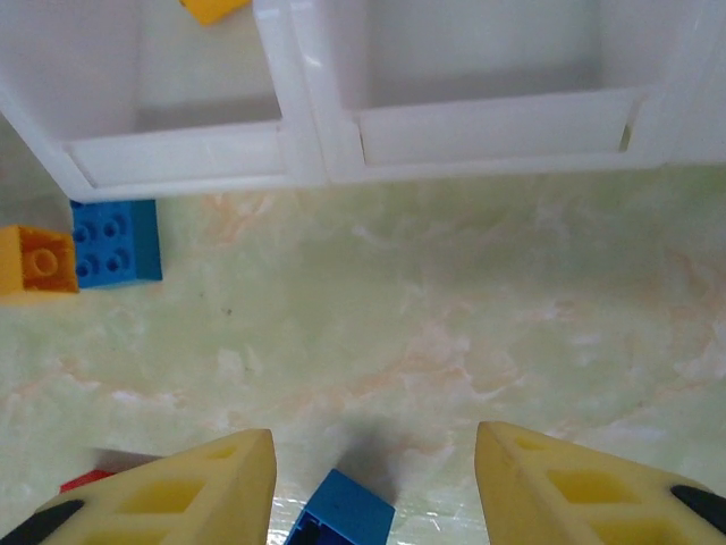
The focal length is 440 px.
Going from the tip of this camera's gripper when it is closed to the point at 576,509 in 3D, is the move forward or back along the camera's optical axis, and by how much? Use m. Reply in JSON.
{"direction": "back", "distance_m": 0.034}

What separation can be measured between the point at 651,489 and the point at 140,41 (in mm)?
272

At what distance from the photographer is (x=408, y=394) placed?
0.192 m

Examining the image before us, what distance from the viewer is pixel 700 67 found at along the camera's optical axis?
0.417ft

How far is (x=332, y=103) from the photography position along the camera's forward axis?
149 mm

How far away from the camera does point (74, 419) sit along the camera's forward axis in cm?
22.3

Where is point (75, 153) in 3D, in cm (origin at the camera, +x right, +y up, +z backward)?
(-12.1, 5.0, -18.2)

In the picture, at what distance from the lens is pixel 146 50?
0.226 metres

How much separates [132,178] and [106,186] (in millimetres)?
15

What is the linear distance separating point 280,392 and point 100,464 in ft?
0.340

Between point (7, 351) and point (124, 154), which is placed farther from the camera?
point (7, 351)

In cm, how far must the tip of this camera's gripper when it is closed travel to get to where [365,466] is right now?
11.1

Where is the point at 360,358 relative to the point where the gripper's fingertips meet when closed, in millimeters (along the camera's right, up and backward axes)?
(-4, -1, -104)

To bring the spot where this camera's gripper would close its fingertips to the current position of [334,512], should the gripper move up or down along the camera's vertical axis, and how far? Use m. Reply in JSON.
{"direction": "down", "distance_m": 0.050}

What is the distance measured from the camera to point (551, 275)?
0.184 metres

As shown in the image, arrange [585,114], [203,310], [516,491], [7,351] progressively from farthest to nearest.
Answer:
[7,351]
[203,310]
[585,114]
[516,491]

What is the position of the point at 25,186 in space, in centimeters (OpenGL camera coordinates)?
(-18.6, 4.7, -23.9)

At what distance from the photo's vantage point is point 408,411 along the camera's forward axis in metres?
0.191

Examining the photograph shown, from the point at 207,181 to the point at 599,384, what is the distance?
0.591 ft

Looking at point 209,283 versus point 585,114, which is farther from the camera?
point 209,283

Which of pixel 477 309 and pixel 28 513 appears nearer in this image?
pixel 477 309

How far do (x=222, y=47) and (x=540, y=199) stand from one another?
6.65 inches

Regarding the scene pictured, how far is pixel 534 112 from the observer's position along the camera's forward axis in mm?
146

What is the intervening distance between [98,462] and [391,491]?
0.148 m

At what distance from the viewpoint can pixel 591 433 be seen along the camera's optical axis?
17.7 cm

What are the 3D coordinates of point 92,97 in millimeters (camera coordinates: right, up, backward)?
(-123, 79, -197)

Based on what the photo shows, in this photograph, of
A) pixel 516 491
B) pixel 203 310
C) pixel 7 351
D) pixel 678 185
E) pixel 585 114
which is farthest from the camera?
pixel 7 351
